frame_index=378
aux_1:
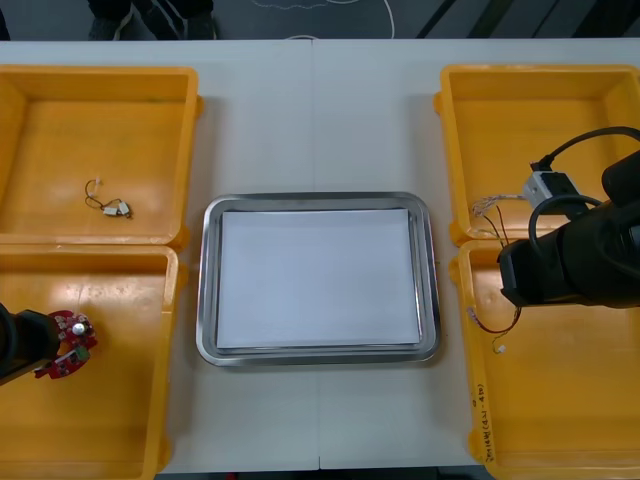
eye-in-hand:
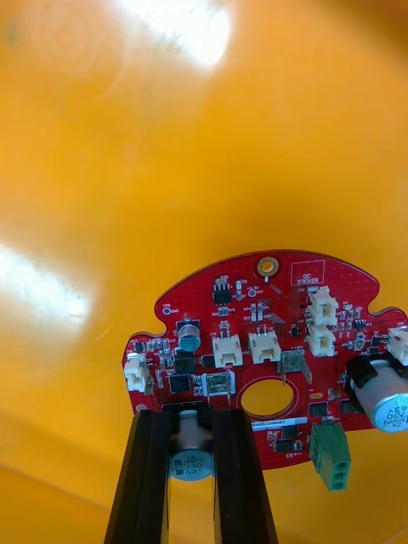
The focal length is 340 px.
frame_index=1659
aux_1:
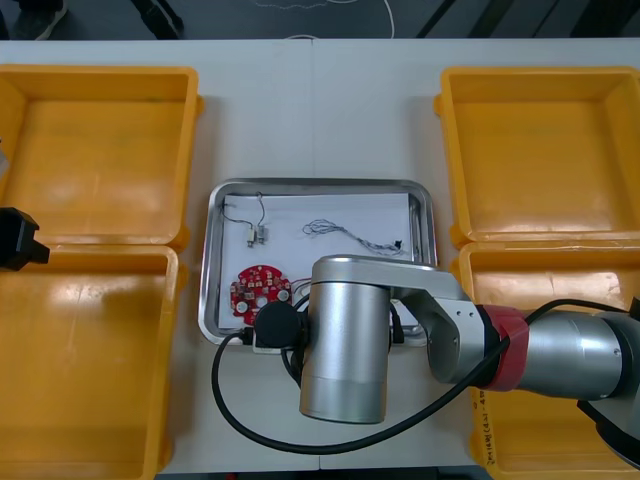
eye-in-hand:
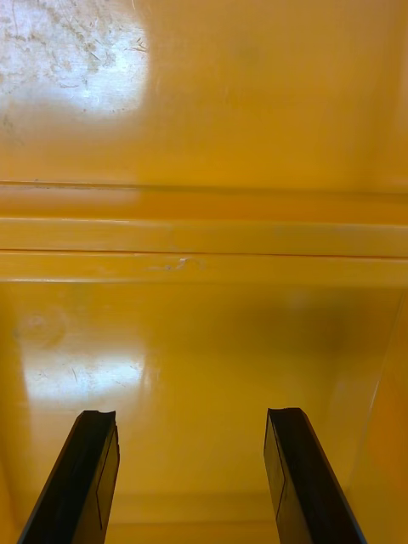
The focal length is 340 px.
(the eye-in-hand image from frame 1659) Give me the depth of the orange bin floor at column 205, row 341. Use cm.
24 cm
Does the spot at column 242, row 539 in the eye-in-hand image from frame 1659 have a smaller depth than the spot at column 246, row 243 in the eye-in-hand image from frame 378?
no
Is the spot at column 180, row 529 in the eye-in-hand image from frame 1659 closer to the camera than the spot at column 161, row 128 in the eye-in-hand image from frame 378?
no
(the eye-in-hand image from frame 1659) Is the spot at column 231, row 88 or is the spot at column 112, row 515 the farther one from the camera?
the spot at column 112, row 515
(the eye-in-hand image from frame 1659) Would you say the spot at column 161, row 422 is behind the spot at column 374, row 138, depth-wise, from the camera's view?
yes
